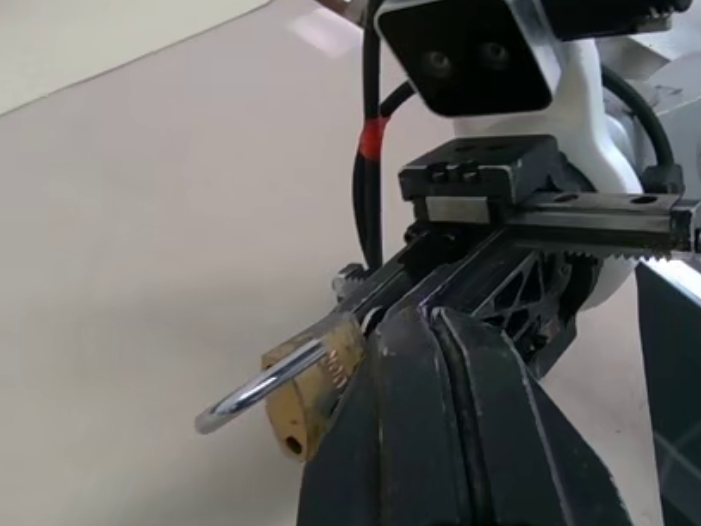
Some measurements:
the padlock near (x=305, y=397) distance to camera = 5 in
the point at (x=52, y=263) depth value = 12 in
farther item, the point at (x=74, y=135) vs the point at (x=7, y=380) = the point at (x=74, y=135)
